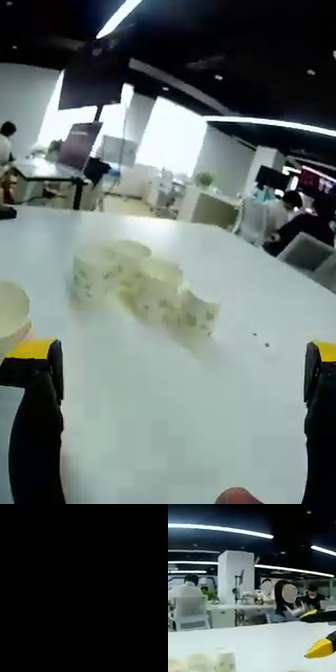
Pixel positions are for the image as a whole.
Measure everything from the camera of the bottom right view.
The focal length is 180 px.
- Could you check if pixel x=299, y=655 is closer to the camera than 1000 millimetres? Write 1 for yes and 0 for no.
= 1
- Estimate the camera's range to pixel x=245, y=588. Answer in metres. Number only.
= 5.019
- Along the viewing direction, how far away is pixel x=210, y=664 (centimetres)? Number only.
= 35.8
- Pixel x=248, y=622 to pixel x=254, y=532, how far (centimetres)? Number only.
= 216.3
